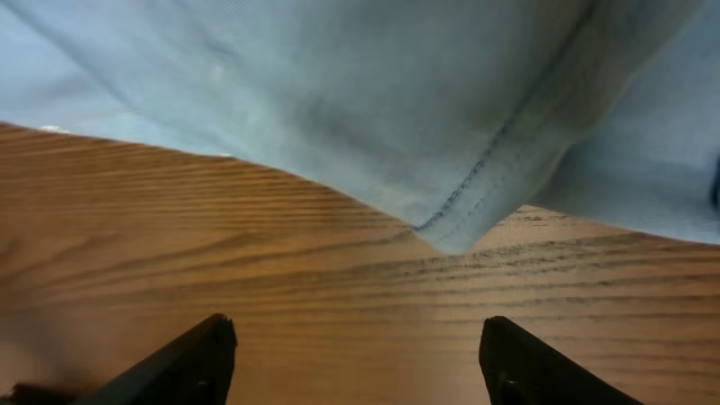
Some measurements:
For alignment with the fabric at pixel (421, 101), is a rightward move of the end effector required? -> Yes
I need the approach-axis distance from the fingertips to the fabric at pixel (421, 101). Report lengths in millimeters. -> 36 mm
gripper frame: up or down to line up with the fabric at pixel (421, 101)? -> Up
